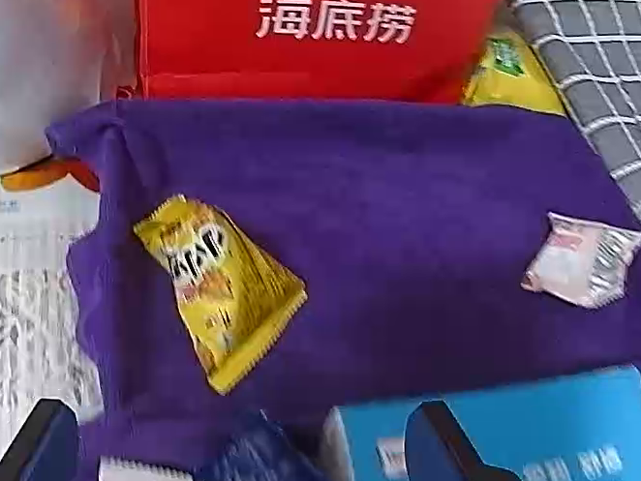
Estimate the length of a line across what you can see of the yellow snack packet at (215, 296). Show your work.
Physical size ≈ 9.0 cm
Edges: (136, 224), (270, 346)
Size in pixels = √((270 - 136)² + (346 - 224)²) = 181 px
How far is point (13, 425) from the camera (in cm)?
24.9
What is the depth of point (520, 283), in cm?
32.8
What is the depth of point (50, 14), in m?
0.28
